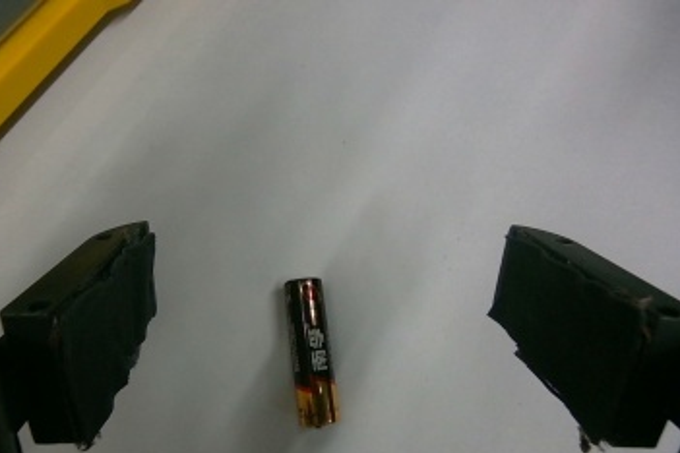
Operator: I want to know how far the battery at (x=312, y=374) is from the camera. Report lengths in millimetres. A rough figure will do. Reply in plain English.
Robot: Somewhere near 139 millimeters.
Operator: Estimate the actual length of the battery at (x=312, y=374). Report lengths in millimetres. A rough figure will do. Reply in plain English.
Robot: Probably 48 millimeters.
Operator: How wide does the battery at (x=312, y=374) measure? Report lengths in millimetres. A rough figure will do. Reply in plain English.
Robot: roughly 12 millimeters
